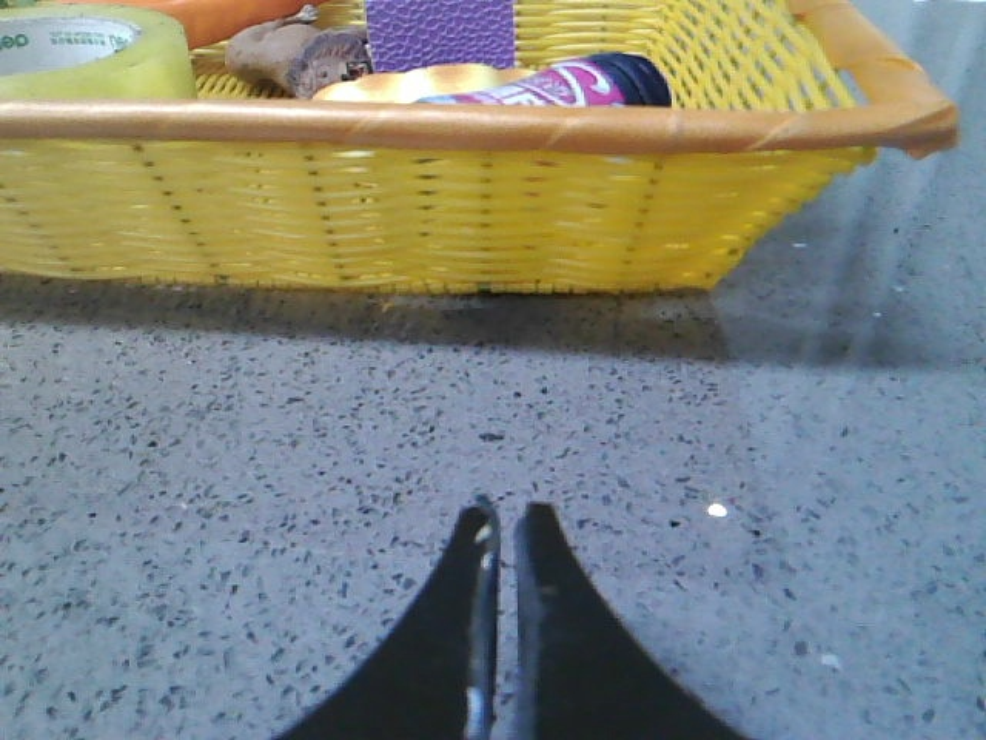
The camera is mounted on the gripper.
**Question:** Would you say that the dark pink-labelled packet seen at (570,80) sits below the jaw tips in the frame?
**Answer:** no

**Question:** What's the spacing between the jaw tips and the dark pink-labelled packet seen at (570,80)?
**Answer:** approximately 164mm

